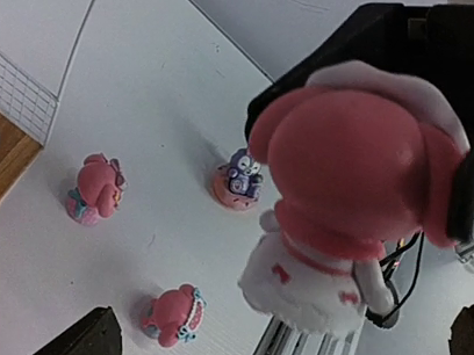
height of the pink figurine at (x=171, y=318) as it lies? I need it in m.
It's 0.054 meters tall.
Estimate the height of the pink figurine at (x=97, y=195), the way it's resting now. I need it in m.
It stands 0.055 meters high.
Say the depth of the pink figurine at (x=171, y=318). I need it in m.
Maybe 0.273 meters.
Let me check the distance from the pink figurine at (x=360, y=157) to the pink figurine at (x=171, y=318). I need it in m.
Somewhere around 0.264 meters.
